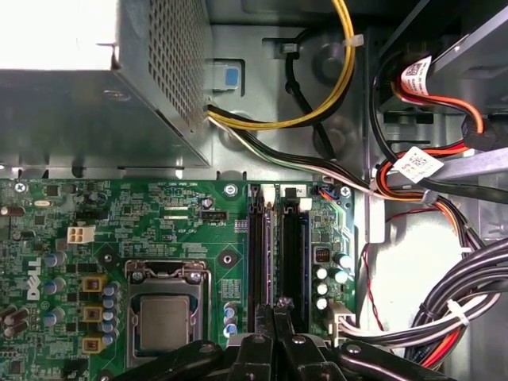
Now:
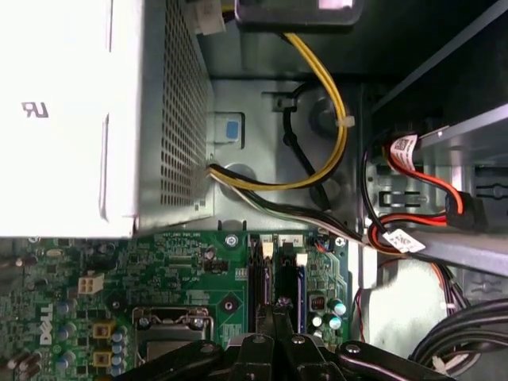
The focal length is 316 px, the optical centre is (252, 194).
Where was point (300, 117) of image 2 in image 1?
[303, 65]
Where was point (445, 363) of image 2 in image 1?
[461, 306]
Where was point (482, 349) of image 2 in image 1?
[503, 288]
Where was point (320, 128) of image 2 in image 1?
[324, 77]
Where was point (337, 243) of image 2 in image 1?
[343, 192]
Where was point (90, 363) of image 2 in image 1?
[81, 320]
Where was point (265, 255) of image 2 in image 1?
[266, 201]
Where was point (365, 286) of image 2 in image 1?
[372, 241]
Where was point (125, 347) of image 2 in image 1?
[118, 303]
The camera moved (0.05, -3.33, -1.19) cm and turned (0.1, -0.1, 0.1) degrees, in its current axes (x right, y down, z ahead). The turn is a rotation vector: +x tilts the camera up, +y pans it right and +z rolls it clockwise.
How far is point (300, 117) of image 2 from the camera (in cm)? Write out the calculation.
Match in image 1: (303, 65)
Lens distortion: small
Without the rotation = (303, 65) rotated by (-0.1, 0.1, -0.1) degrees = (303, 66)
Parallax in y = 66 - 117 = -51 px
Pixels from centre = 66 - 194 = -128 px
Depth = (focal length * move down - pixels from centre * move ahead) / parallax = (316 * (-3.33) - (-128) * (-1.19)) / (-51) = (-1052.28 - 152.32) / (-51) = -1204.6 / (-51) = 23.6 cm
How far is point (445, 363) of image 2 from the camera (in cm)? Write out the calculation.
Match in image 1: (461, 306)
Lens distortion: small
Without the rotation = (461, 306) rotated by (-0.1, 0.1, -0.1) degrees = (462, 306)
Parallax in y = 306 - 363 = -57 px
Pixels from centre = 306 - 194 = 112 px
Depth = (focal length * move down - pixels from centre * move ahead) / parallax = (316 * (-3.33) - 112 * (-1.19)) / (-57) = (-1052.28 - (-133.28)) / (-57) = -919 / (-57) = 16.1 cm
